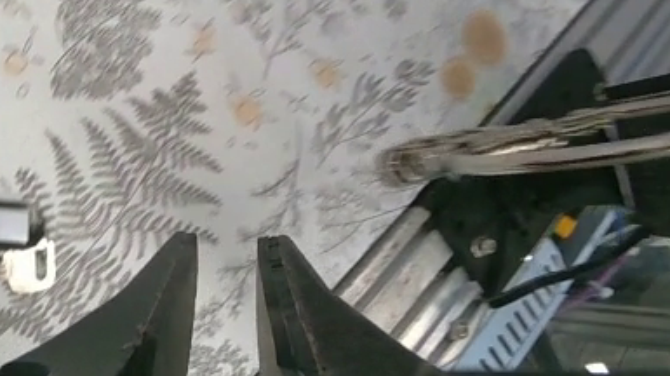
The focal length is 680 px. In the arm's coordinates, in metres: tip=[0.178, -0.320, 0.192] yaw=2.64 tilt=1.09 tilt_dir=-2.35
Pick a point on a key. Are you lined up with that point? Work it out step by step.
Key: at (28, 270)
Where the gripper would land if it went straight down: (36, 257)
Offset right in the image ≈ -0.004 m
Offset up in the image ≈ -0.006 m
Image right, in the arm's axes = (cos(yaw), sin(yaw)) = (cos(2.64), sin(2.64)) = (-0.877, 0.481)
Image up, in the arm's axes = (-sin(yaw), cos(yaw)) = (-0.481, -0.877)
Move = offset right × image right + offset up × image up = -0.004 × (-0.877, 0.481) + (-0.006) × (-0.481, -0.877) = (0.006, 0.003) m
Target = tip + move = (0.178, -0.320) + (0.006, 0.003) = (0.184, -0.317) m
Distance to move = √(0.006² + 0.003²) = 0.007 m
Lined up (within 0.02 m)? 0.007 < 0.02, so yes
